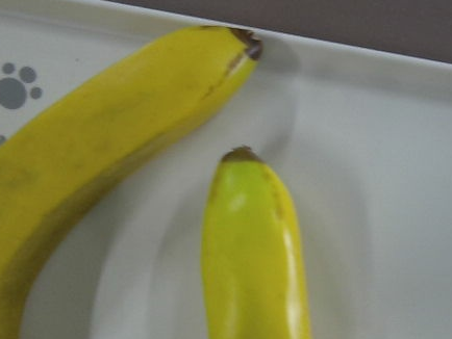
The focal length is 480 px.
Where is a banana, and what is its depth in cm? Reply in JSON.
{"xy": [254, 281], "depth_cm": 15.6}
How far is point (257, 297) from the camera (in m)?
0.155
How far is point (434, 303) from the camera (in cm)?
18.6
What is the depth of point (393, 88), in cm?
19.5
